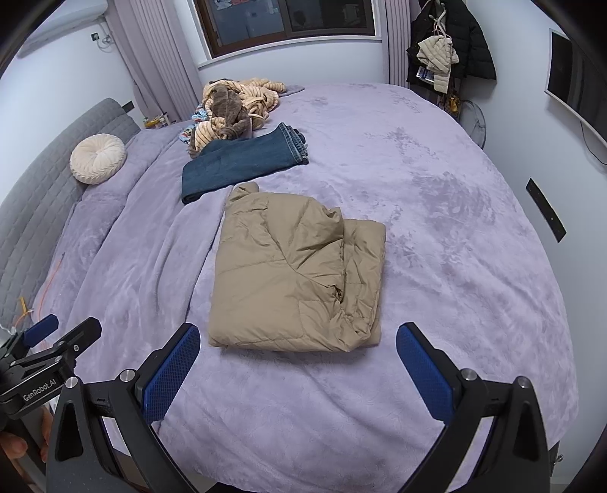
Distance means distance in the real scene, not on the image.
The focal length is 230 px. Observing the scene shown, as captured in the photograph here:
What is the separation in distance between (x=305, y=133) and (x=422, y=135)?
0.458 m

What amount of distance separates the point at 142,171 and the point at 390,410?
1.412m

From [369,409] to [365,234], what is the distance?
0.964ft

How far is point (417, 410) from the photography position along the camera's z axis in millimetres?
277

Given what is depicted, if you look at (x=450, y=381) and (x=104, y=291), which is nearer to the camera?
(x=450, y=381)

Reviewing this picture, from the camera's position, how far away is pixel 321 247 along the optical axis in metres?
0.379

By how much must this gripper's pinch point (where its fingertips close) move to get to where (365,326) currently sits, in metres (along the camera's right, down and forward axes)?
(0.093, 0.057, 0.174)

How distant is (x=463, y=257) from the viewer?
0.415 m

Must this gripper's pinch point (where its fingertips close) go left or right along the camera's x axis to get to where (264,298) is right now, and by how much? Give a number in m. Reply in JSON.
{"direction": "left", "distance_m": 0.048}

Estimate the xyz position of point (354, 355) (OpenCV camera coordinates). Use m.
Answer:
(0.096, 0.161, 0.356)

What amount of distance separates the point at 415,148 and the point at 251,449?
93.6 centimetres

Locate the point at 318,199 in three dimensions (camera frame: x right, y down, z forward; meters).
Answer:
(0.054, -0.149, 0.574)

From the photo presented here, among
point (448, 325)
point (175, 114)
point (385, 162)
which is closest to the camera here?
point (448, 325)

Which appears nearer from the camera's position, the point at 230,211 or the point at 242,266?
the point at 242,266

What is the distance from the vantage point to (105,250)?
24.22 inches

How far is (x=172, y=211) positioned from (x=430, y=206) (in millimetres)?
753

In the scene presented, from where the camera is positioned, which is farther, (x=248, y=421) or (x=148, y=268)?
(x=148, y=268)

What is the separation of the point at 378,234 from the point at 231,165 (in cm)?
56.2

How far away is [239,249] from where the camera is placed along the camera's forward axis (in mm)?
399

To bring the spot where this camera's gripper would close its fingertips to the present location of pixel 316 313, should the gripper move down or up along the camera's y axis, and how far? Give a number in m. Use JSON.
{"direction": "down", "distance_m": 0.041}

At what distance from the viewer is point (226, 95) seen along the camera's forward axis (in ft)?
2.673

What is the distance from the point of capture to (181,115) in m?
1.663

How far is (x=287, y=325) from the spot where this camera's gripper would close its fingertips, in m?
0.191

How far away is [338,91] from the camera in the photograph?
107.1 centimetres

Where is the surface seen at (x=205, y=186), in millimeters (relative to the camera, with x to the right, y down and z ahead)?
(-296, -232, 687)

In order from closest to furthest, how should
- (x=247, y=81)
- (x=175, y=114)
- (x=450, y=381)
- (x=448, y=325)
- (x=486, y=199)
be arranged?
(x=450, y=381) → (x=448, y=325) → (x=486, y=199) → (x=247, y=81) → (x=175, y=114)

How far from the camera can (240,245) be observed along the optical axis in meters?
0.403
